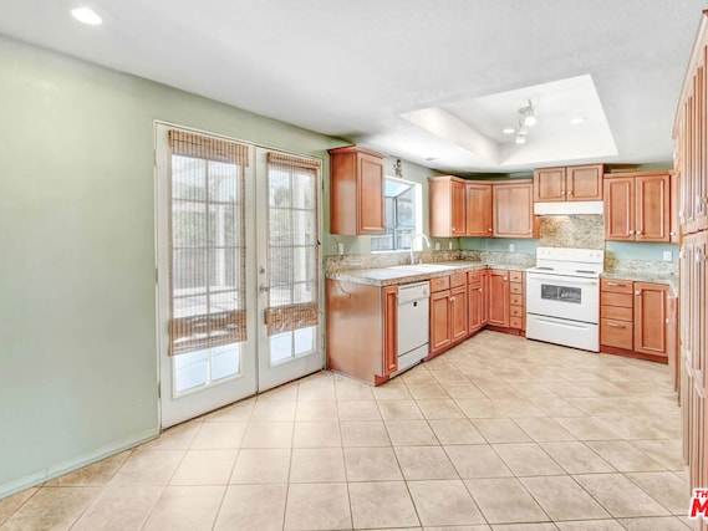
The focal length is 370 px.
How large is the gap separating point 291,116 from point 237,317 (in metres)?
1.80

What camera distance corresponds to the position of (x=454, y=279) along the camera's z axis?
456cm

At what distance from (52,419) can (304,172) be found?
2.64 m

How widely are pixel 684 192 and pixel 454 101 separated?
158 centimetres

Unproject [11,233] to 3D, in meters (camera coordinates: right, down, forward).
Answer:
(-1.84, -0.17, 1.95)

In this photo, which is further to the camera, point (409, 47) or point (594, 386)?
point (594, 386)

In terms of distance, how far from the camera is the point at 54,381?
6.88 feet

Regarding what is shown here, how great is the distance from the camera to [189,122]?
105 inches

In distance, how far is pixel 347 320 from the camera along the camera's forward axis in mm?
3681

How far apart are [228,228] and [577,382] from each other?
3518 millimetres

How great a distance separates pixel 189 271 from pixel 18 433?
4.22ft

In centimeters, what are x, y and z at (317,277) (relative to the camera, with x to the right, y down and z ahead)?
(-37, 13, 374)

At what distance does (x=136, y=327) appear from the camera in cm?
243

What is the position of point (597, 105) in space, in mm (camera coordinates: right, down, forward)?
(2519, -1660, 3796)

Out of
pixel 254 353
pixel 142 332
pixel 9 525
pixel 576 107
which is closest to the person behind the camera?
pixel 9 525

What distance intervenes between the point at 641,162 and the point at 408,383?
13.5 ft

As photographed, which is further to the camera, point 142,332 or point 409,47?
point 142,332

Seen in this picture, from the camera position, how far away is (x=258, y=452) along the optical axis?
93.1 inches

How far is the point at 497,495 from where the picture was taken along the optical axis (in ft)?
6.44

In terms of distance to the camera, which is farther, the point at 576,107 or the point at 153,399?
the point at 576,107

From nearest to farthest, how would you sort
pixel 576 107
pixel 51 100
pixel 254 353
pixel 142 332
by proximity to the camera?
pixel 51 100
pixel 142 332
pixel 254 353
pixel 576 107

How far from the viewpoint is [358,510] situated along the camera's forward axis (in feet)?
6.07

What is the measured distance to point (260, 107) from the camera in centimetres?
297
